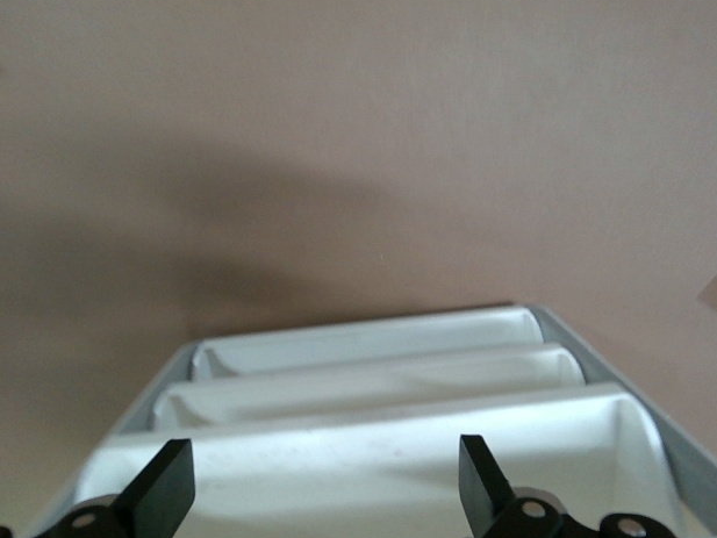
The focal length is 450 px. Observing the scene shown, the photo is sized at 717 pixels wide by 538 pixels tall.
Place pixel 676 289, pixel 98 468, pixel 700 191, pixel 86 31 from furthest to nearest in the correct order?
1. pixel 676 289
2. pixel 700 191
3. pixel 86 31
4. pixel 98 468

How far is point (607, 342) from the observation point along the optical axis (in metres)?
0.36

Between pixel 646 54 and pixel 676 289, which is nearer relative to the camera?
pixel 646 54

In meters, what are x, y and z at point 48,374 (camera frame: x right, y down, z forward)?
(-0.256, 0.087, 0.366)

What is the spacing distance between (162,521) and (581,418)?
17.9cm

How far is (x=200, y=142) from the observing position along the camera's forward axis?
314 millimetres

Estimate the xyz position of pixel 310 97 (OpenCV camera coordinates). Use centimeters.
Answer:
(-3.2, -11.7, 30.7)

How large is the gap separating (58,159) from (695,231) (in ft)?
1.54

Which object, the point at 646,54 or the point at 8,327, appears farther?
the point at 8,327

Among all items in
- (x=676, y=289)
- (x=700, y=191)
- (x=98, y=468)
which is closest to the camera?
(x=98, y=468)

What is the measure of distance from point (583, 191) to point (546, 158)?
1.50 inches

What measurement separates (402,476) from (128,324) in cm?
25.3

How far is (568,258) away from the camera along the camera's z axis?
1.128 ft

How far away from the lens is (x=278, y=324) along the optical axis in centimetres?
35.7

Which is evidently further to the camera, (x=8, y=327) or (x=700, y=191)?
(x=8, y=327)

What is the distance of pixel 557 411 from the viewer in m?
0.21

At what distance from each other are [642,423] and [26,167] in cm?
40.5

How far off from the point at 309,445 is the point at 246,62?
0.24m

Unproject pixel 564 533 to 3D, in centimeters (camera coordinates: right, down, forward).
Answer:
(4.5, 5.9, 9.8)

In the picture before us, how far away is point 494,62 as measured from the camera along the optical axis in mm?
302

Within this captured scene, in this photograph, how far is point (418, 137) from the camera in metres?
0.32

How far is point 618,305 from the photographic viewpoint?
0.35 meters

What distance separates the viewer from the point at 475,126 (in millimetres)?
314
